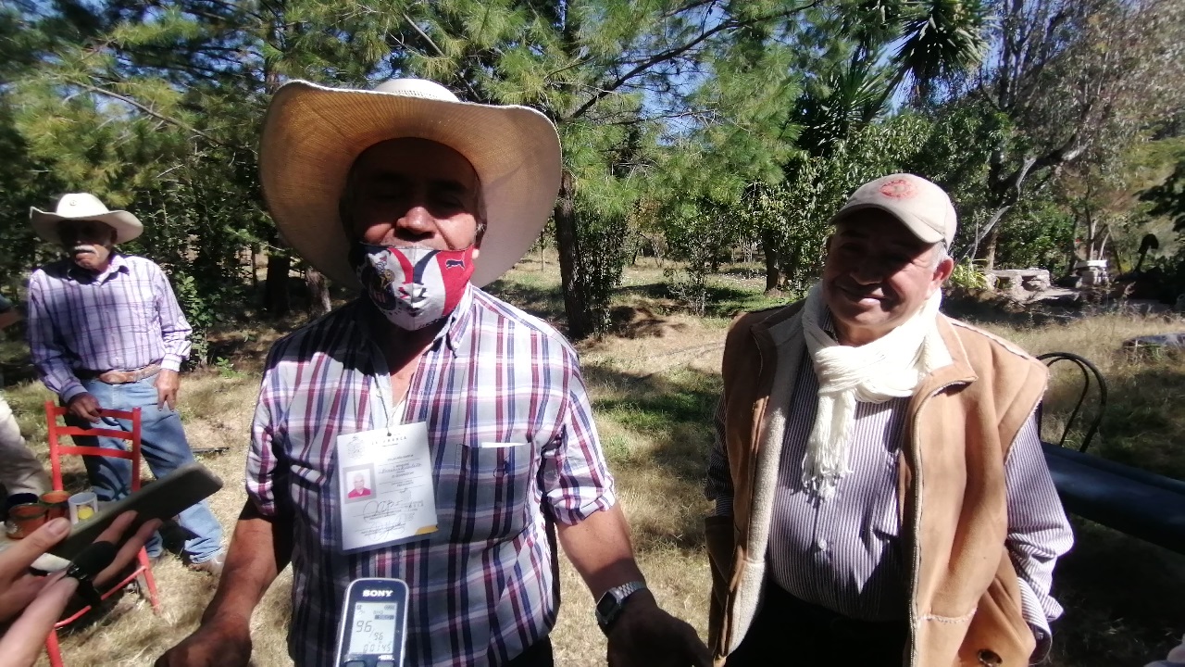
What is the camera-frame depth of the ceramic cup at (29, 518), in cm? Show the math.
Edge pixels: (7, 520), (47, 520)
True span across the view ≈ 9.7 cm
Apparent span = 47 - 7 = 40 px
Focal length ≈ 600 px
Depth = focal length × true span / apparent span = 600 × 9.7 / 40 = 145.5 cm
